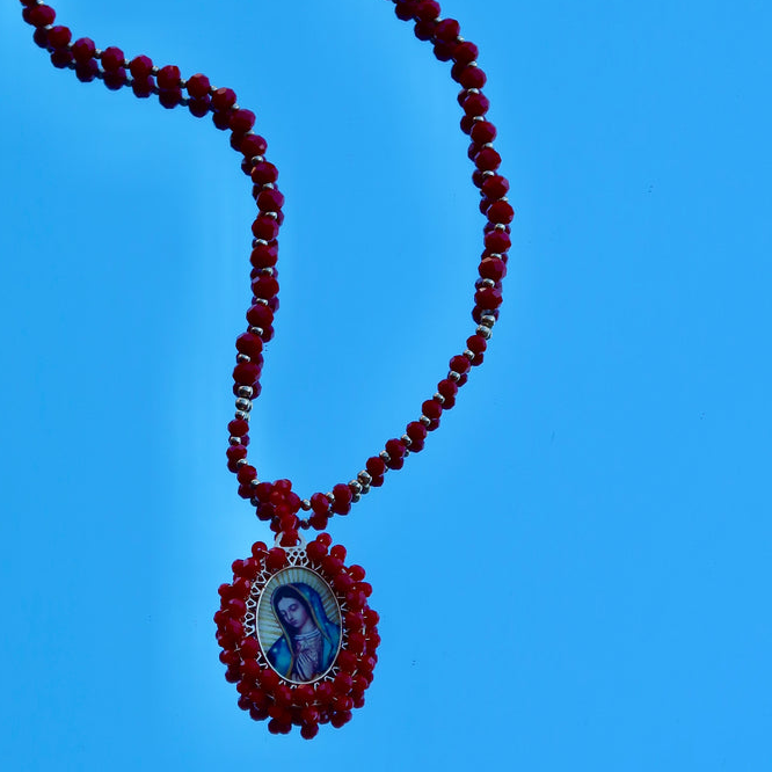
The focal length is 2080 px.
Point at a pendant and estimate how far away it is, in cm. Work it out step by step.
Location: (298, 635)
Endpoints: (289, 547), (307, 737)
Apparent size = sqrt((307 - 289)^2 + (737 - 547)^2) = 191 px
True size: about 4.3 cm
Depth = focal length * true size / apparent size = 2080 * 4.3 / 191 = 46.8 cm
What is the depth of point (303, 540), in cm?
47.9
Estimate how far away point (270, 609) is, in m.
0.470
